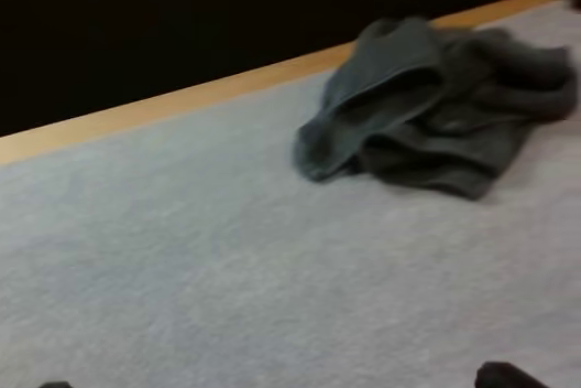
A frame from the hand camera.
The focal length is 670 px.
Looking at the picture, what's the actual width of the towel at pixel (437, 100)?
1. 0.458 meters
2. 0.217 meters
2. 0.217 meters
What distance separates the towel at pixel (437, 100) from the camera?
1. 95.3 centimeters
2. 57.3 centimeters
2. 57.3 centimeters
